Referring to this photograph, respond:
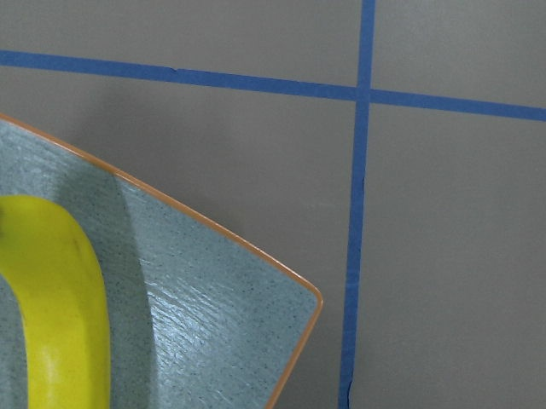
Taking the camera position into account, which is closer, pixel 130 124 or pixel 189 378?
pixel 189 378

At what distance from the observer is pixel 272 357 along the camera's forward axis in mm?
223

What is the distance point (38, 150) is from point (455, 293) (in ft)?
0.95

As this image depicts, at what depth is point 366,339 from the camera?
289 millimetres

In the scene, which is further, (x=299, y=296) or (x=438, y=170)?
(x=438, y=170)

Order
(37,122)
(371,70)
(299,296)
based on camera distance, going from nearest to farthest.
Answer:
(299,296) → (37,122) → (371,70)

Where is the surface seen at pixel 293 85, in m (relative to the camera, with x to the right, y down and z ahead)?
(0.015, -0.086, 0.283)

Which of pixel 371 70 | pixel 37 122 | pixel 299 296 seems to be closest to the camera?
pixel 299 296

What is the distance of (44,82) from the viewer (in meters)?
0.26

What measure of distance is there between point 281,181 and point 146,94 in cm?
11.1

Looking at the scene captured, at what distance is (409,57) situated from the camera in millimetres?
295

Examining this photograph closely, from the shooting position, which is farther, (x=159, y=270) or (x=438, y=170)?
(x=438, y=170)

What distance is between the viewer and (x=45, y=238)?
0.586 ft

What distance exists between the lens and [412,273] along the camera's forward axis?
294 millimetres

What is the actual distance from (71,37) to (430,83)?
0.26 metres

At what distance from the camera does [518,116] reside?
306 mm

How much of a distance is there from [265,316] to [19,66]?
0.747 ft

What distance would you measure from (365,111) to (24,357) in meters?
0.27

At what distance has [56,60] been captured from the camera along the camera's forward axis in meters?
0.26

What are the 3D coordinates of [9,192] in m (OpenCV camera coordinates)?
(-0.138, -0.007, 0.207)

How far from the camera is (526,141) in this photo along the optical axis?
0.31 meters

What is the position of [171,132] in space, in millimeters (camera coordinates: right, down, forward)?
(-69, -51, 272)

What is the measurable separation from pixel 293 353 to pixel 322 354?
73mm
